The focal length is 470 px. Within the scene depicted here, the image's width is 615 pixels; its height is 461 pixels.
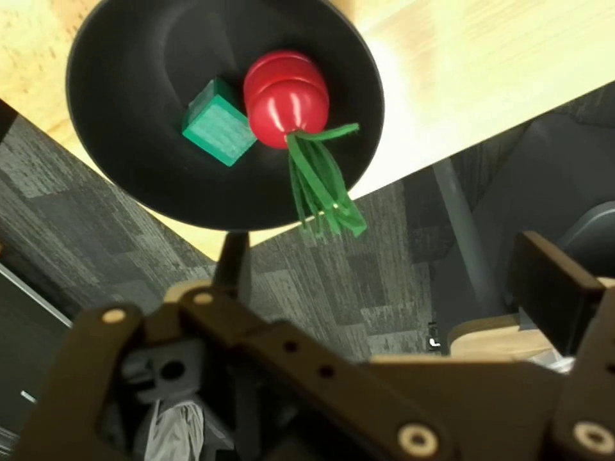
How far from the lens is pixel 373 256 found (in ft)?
5.44

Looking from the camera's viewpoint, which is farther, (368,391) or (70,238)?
(70,238)

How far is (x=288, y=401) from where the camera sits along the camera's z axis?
8.1 cm

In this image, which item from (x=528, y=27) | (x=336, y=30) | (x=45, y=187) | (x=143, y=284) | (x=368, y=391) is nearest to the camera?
(x=368, y=391)

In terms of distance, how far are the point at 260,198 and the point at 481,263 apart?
88.9 cm

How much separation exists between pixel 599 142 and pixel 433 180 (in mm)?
420

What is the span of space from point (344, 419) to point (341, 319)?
1923 mm

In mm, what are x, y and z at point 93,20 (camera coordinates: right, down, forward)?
(-107, -105, 234)

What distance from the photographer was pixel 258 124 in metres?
0.28

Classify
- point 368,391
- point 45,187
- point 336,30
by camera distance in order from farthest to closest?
point 45,187 > point 336,30 > point 368,391

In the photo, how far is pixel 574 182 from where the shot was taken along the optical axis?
44.71 inches

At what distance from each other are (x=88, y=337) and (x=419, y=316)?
6.372ft

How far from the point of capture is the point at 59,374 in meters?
0.08

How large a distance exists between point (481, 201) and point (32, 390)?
5.555ft

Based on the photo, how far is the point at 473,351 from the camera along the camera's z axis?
1.01 meters

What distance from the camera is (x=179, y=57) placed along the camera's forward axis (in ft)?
0.97

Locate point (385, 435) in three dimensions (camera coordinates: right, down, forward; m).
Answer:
(0.011, 0.030, 0.068)

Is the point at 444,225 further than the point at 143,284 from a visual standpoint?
No

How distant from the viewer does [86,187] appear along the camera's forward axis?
1465 mm

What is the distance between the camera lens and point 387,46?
297mm

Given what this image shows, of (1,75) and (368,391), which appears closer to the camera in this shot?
(368,391)

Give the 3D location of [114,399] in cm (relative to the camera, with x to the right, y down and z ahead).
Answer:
(-3.6, 3.1, 8.6)

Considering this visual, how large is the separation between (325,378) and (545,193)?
50.62 inches
